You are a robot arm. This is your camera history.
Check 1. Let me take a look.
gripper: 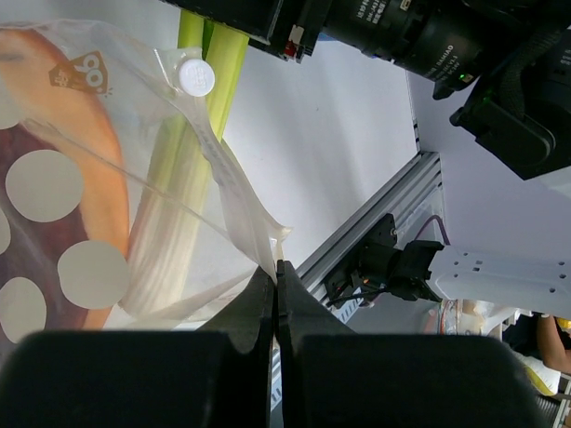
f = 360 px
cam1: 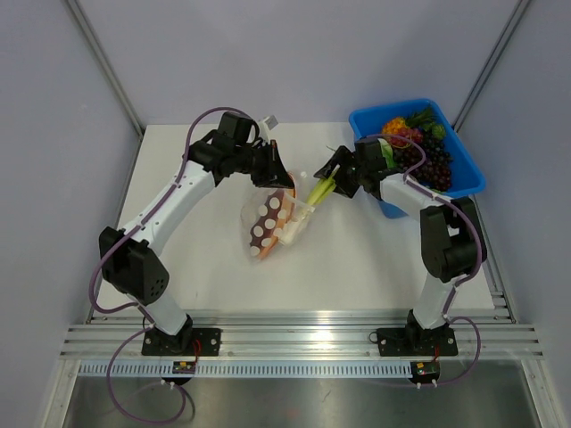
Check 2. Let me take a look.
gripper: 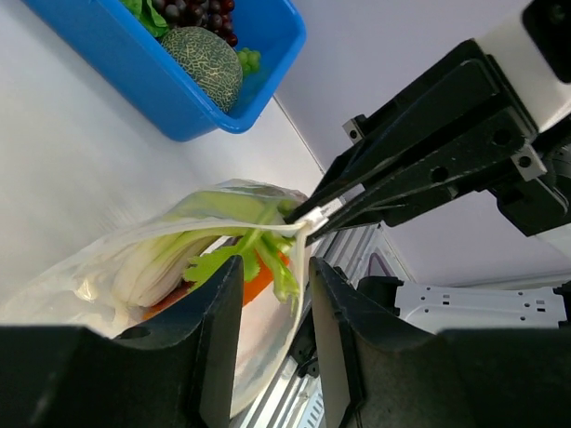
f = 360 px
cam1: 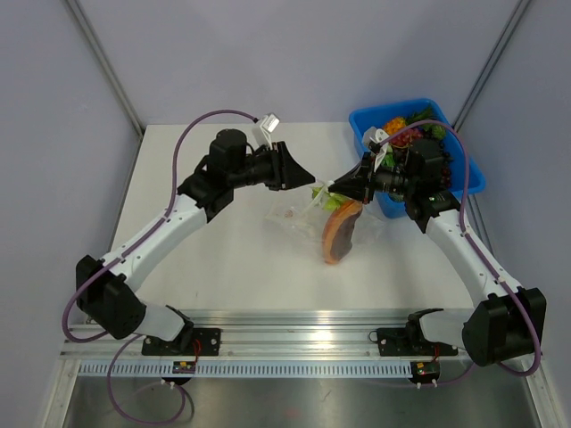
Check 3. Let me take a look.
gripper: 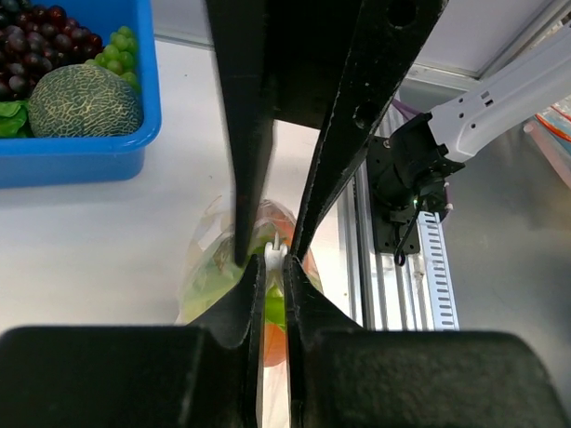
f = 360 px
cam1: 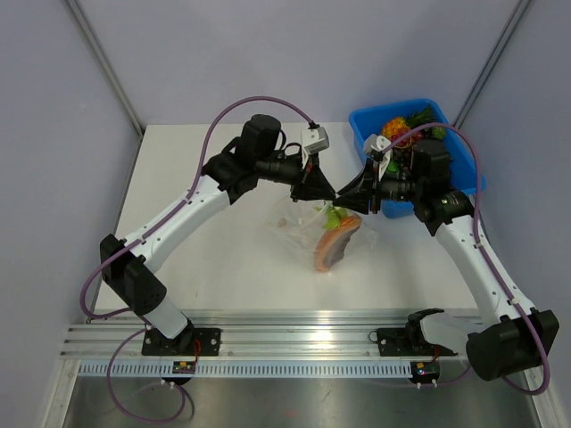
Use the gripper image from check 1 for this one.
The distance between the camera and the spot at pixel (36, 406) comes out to 0.028 m.
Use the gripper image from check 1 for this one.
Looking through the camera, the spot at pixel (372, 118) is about 0.592 m away.
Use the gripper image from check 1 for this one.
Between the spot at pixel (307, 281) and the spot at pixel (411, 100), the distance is 0.396 m.
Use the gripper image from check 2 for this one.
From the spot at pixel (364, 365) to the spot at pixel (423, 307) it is 0.469 m.
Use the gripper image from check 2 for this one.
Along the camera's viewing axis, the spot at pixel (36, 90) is 0.390 m out.
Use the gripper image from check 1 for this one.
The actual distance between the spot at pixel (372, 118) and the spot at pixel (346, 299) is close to 0.301 m.
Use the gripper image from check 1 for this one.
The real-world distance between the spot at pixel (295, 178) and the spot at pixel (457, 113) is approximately 0.272 m.
